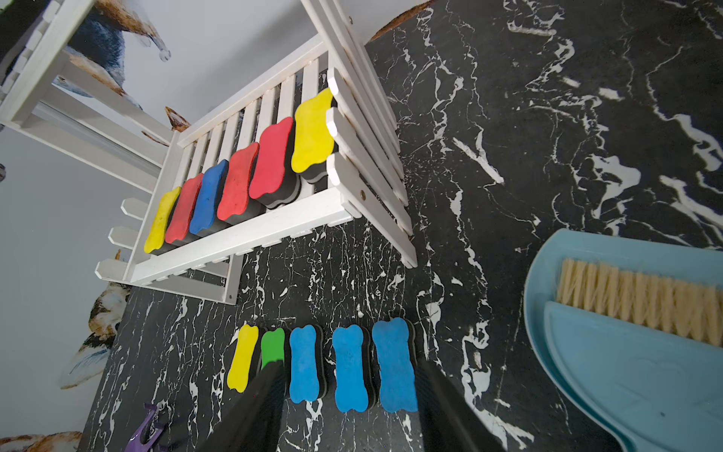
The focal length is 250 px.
Q: How much more must the gripper move forward for its fingers to be level with the yellow eraser at pixel (314, 142)? [cm] A rough figure will do.
A: 13 cm
Q: Camera view: the dustpan left or right of the gripper?
A: right
Q: Would the blue eraser at pixel (390, 333) remain out ahead of the end effector after it moves 6 cm forward? Yes or no?
A: yes
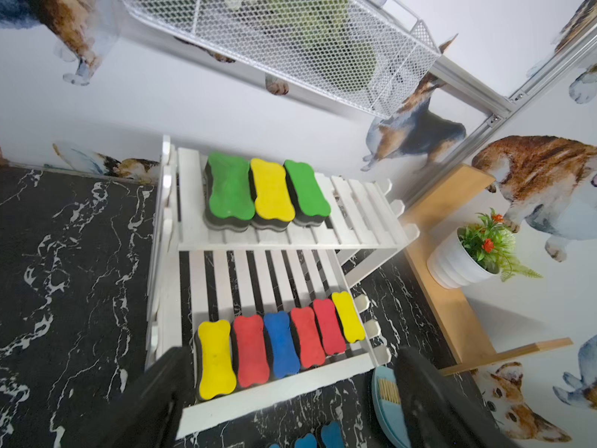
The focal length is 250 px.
Q: How much more must the gripper move forward for its fingers to be level with the top tier at pixel (362, 224)? [cm] A rough figure will do.
A: 20 cm
Q: Camera view: the yellow eraser at pixel (342, 299) left or right of the gripper?
A: right
Q: Would the yellow eraser at pixel (342, 299) remain out ahead of the end effector after it moves 16 cm forward? Yes or no?
A: yes
